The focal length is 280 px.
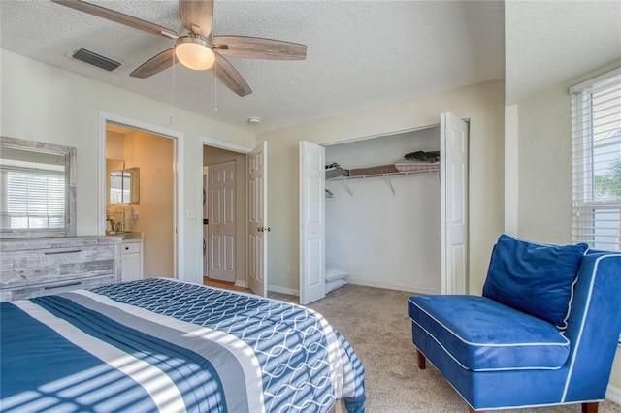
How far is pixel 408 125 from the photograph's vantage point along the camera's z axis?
3264 millimetres

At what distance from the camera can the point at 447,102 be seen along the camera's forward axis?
9.97ft

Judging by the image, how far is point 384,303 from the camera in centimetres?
355

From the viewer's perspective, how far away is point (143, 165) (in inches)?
171

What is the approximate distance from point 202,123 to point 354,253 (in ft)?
9.80

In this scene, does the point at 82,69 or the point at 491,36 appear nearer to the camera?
the point at 491,36

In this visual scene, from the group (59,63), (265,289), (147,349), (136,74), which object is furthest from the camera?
(265,289)

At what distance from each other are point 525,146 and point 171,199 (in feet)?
13.4

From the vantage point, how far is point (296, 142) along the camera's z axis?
4.20 m

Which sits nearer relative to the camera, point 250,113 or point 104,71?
point 104,71

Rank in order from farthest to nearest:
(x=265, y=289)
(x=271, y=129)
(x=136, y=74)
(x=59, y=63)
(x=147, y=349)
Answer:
(x=271, y=129) > (x=265, y=289) > (x=59, y=63) > (x=136, y=74) > (x=147, y=349)

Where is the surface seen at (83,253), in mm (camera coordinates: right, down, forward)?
(-1844, 383, 2311)

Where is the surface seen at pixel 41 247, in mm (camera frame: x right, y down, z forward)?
(-1999, 306, 2107)

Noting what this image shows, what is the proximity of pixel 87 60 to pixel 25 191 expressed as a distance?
122cm

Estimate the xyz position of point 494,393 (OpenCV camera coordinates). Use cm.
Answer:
(90, 92, 140)

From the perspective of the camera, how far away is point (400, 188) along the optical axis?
426cm

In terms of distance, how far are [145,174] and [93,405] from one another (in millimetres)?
4290

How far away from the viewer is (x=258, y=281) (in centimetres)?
382

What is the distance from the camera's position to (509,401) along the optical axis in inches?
55.4

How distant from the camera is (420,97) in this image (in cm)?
319

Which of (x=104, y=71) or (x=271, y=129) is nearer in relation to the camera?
(x=104, y=71)

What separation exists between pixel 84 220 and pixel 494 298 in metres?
3.47

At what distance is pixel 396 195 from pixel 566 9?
3.02 metres
